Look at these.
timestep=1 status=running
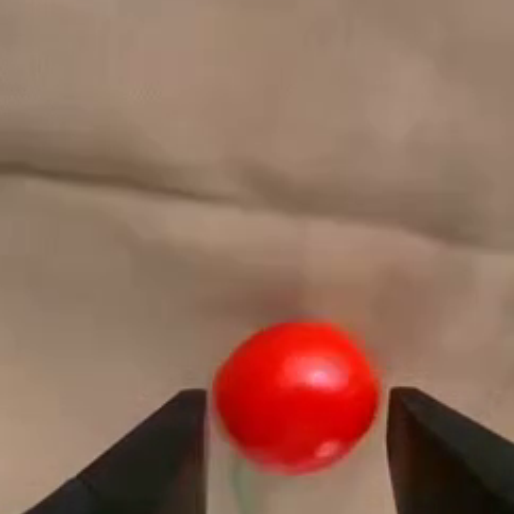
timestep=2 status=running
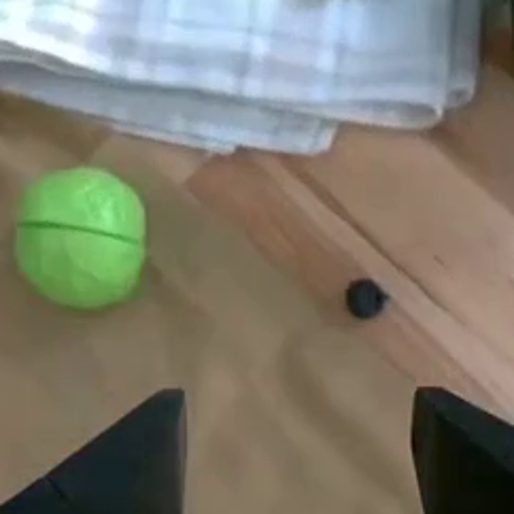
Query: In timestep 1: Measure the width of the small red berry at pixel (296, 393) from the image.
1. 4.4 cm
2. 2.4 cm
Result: 2
